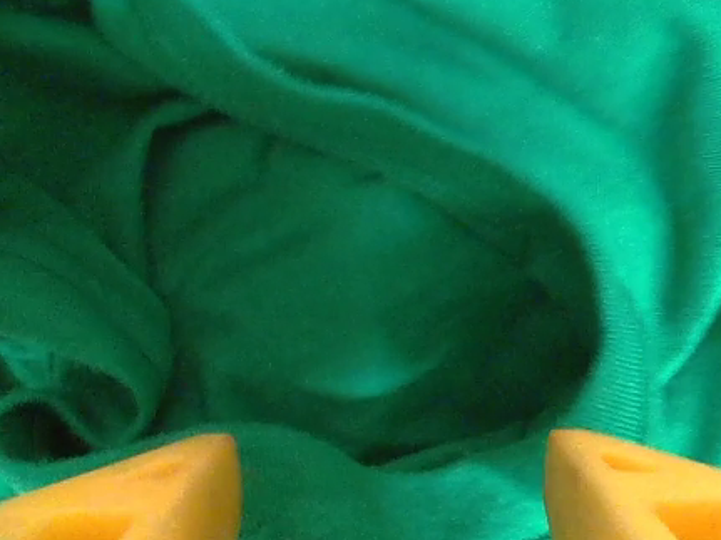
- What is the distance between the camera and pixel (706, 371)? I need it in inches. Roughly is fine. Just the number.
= 7
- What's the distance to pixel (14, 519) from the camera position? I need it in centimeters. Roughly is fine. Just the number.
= 7
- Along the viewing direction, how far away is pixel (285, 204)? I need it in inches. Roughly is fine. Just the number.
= 6
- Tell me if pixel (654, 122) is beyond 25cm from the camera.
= No
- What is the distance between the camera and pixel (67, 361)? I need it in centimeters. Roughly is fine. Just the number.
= 15
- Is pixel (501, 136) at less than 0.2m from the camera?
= Yes
